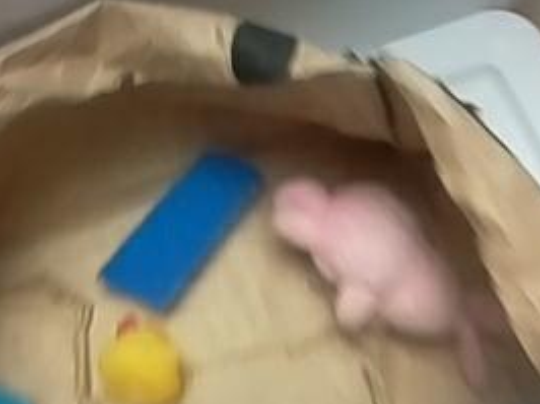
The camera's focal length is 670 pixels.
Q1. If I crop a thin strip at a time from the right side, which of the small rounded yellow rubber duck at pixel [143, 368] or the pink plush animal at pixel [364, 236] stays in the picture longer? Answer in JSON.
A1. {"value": "the small rounded yellow rubber duck"}

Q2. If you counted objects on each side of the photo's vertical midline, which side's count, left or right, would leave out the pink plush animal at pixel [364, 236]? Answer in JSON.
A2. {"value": "left"}

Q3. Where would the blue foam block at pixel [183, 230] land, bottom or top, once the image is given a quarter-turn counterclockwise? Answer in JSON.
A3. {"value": "bottom"}

